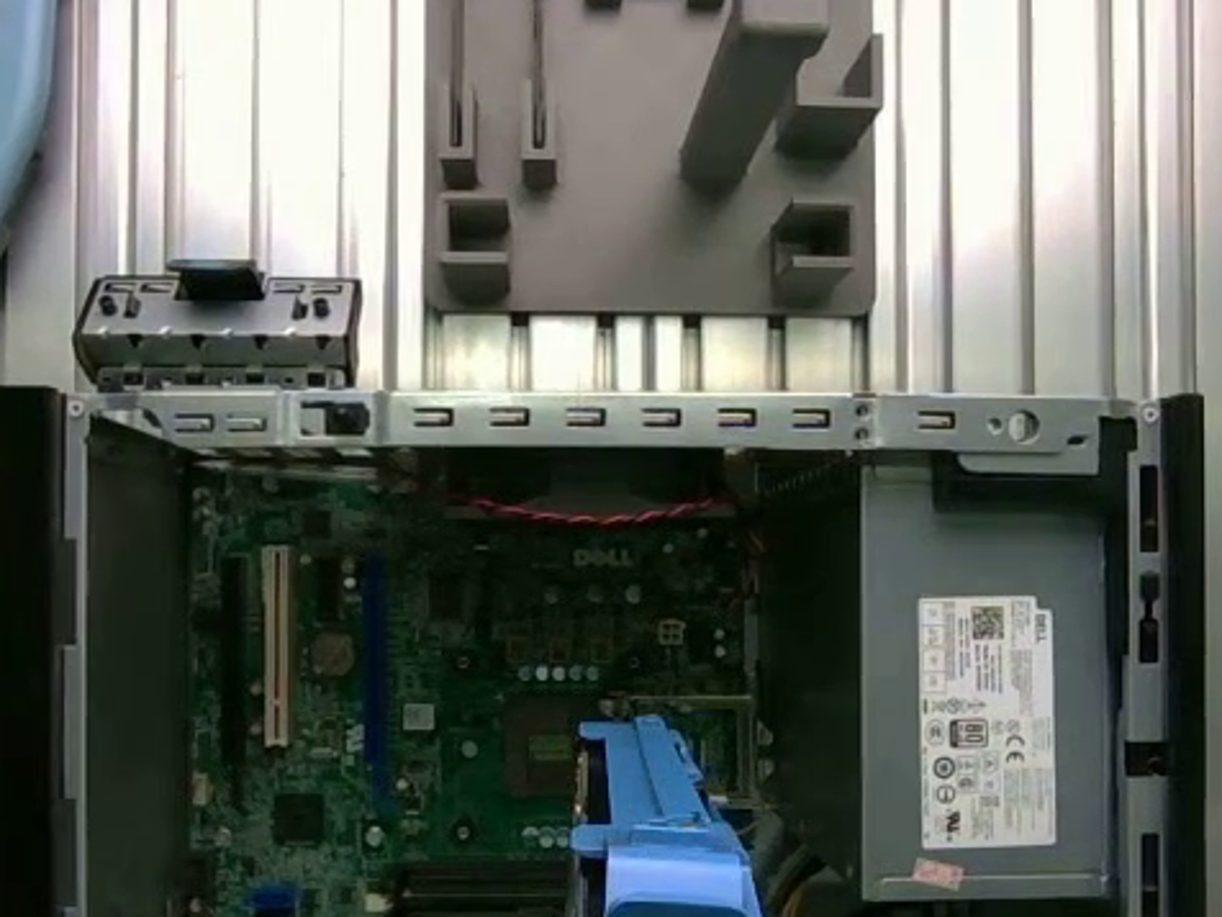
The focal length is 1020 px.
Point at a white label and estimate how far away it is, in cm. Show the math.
Location: (984, 643)
Opposite edges: (987, 597), (987, 846)
Size in pixels = 846 - 597 = 249 px
True size ~ 7.7 cm
Distance from the camera = focal length * true size / size in pixels = 1020 * 7.7 / 249 = 31.5 cm
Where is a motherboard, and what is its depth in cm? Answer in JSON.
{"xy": [409, 653], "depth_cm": 44.4}
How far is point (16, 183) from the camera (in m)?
0.430
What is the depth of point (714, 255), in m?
0.464
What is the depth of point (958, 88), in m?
0.478
